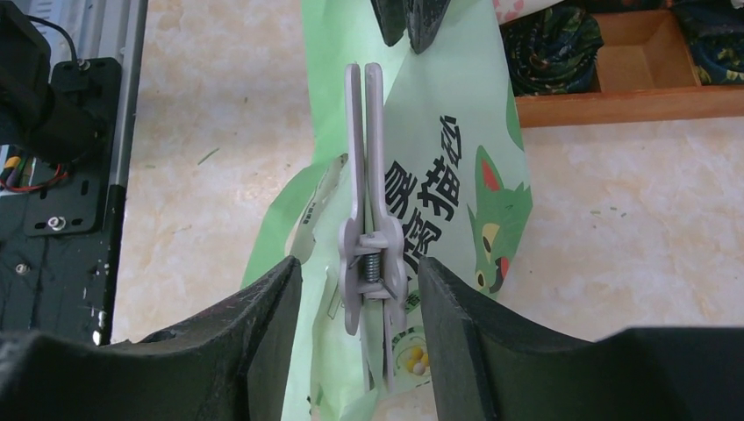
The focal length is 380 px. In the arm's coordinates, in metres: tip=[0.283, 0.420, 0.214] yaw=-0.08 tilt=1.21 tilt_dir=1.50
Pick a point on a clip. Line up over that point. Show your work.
Clip: pixel (368, 175)
Spot straight below the gripper: (362, 268)
Gap right in the image ≈ 0.002 m
Gap up in the image ≈ 0.036 m
Image right, in the arm's axes = (cos(yaw), sin(yaw)) = (cos(-0.08), sin(-0.08)) = (0.997, -0.080)
Image up, in the arm's axes = (-sin(yaw), cos(yaw)) = (0.080, 0.997)
Move = gap right · image right + gap up · image up = 0.002 · (0.997, -0.080) + 0.036 · (0.080, 0.997) = (0.005, 0.036) m
Goal = tip + move = (0.283, 0.420) + (0.005, 0.036) = (0.288, 0.456) m
Distance to move = √(0.005² + 0.036²) = 0.036 m
Lined up already (within 0.02 m)? 0.036 ≥ 0.02, so no
